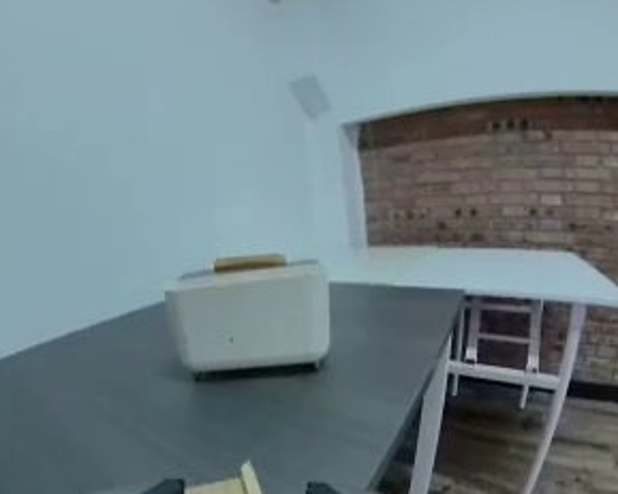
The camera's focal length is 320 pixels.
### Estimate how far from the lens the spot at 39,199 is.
63.8 centimeters

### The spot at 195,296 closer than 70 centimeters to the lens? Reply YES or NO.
YES

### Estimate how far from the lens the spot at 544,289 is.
72.8 centimeters

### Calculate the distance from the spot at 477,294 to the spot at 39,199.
108.3 centimeters

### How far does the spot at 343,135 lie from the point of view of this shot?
172.4 centimeters

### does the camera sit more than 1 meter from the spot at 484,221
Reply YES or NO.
YES

